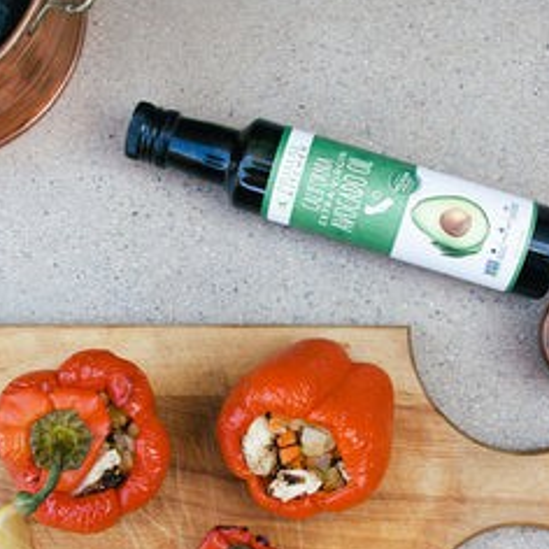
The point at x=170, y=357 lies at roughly 74.6 cm from the camera.
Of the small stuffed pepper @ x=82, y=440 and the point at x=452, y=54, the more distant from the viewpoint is the point at x=452, y=54.
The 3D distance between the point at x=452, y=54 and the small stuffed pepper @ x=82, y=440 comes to 32.9 cm.
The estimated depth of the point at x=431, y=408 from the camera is 74.6 cm.
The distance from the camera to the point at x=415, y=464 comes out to 74.5 cm.
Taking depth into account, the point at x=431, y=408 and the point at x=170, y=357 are 15.4 cm apart.
